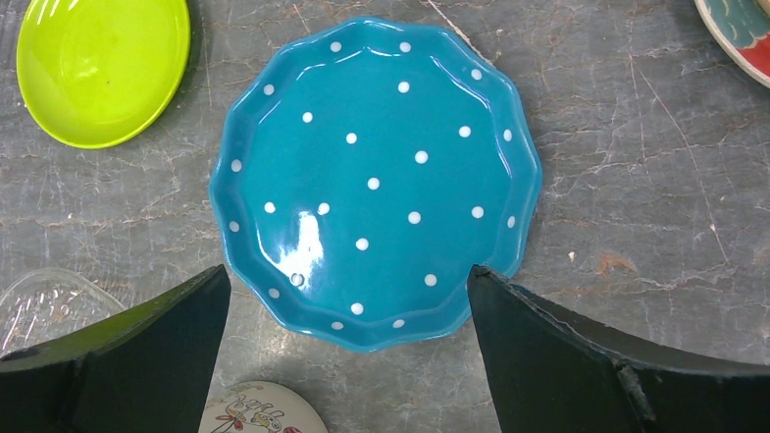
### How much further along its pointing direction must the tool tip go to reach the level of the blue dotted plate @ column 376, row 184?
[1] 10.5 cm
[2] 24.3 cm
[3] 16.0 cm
[1]

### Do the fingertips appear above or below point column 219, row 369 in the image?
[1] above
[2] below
[1]

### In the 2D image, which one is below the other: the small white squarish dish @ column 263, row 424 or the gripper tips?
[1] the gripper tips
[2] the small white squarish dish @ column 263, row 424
[2]

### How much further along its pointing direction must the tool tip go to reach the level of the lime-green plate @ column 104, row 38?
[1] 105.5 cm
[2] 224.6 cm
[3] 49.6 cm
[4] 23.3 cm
[4]

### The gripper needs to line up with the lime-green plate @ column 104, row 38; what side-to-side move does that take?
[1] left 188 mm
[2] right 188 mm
[1]

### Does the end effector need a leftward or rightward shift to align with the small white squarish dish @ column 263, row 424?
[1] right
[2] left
[2]

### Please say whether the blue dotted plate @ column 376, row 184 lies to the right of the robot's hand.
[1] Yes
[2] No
[1]

